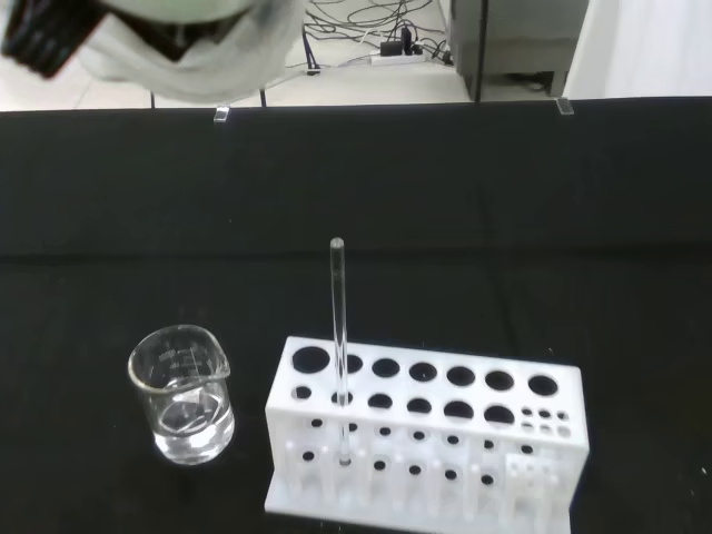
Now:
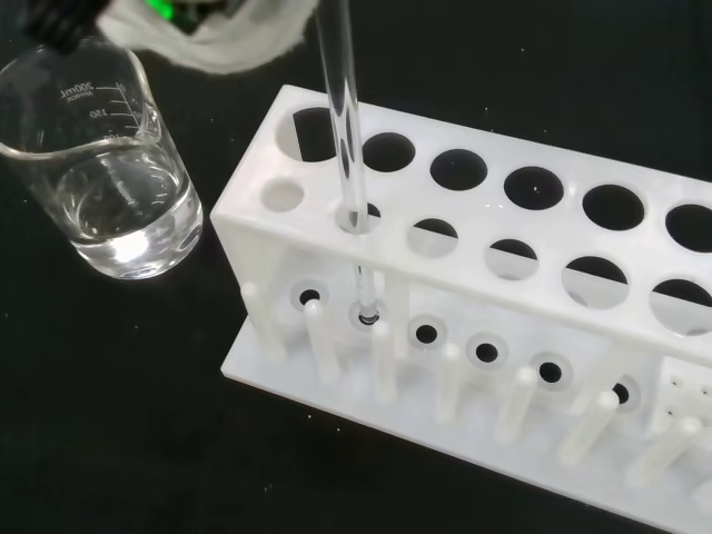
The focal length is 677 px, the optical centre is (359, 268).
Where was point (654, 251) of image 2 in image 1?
[482, 393]
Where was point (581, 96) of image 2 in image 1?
[439, 321]
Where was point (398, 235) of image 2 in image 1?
[364, 403]
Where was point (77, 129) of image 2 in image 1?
[162, 377]
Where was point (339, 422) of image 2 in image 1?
[340, 524]
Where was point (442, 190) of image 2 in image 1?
[380, 379]
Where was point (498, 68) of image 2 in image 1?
[390, 310]
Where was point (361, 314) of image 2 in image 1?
[341, 460]
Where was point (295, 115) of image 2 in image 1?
[298, 351]
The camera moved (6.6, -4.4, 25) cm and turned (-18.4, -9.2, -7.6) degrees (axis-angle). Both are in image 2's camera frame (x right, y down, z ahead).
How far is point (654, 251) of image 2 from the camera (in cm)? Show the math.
Match in image 1: (482, 393)
Lens distortion: small
Without the rotation = (482, 393) rotated by (18.4, 9.2, 7.6) degrees = (593, 198)
Shift in x = 593 - 654 = -61 px
Pixels from centre = 593 - 359 = 234 px
Depth = (focal length * move right - pixels from centre * move ahead) / shift = (677 * 6.6 - 234 * 25) / (-61) = (4468.2 - 5850) / (-61) = -1381.8 / (-61) = 22.7 cm
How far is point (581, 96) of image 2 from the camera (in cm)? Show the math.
Match in image 1: (439, 321)
Lens distortion: small
Without the rotation = (439, 321) rotated by (18.4, 9.2, 7.6) degrees = (563, 117)
Shift in y = 117 - 96 = 21 px
Pixels from centre = 117 - 268 = -151 px
Depth = (focal length * move down - pixels from centre * move ahead) / shift = (677 * (-4.4) - (-151) * 25) / 21 = (-2978.8 - (-3775)) / 21 = 796.2 / 21 = 37.9 cm
